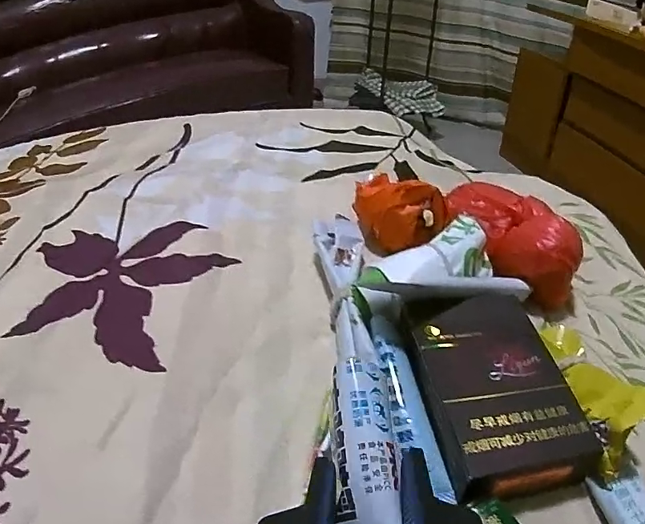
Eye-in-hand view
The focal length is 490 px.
Looking through the camera, the dark brown sofa at (72,45) is about 68 inches away.
The depth of the red bag at (521,237) exceeds that of the dark cigarette box at (493,397) by 3 inches.
The yellow wrapper at (605,401) lies at roughly 6 inches from the camera.
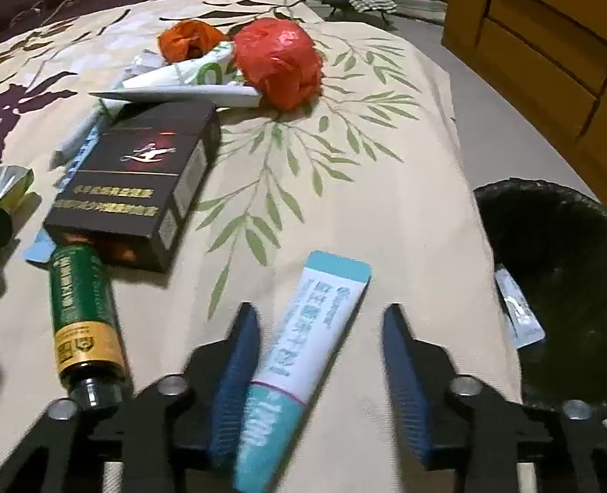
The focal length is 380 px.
Looking through the camera, the teal toothpaste tube at (306,353) is about 4 inches away.
The depth of the wooden dresser at (580,71) exceeds that of the orange bag at (190,37) by 27 inches.
Point (50,188) lies at roughly 7 inches from the camera.
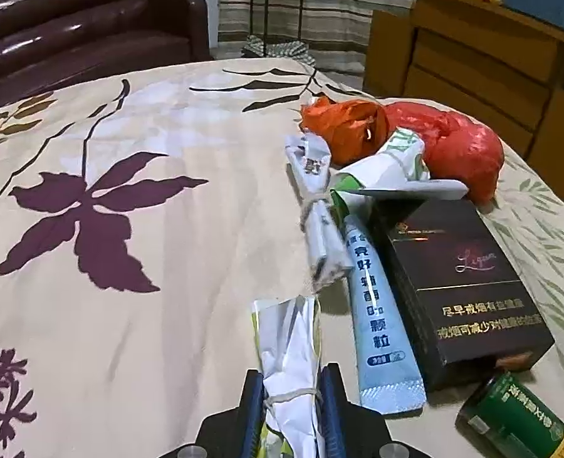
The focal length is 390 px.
Looking through the camera, the dark cigarette carton at (462,282) is about 5 inches away.
The depth of the dark brown headboard at (23,35) exceeds that of the crumpled white paper wrapper at (289,348) by 52 inches.
The blue sachet at (374,317) lies at roughly 5 inches from the camera.
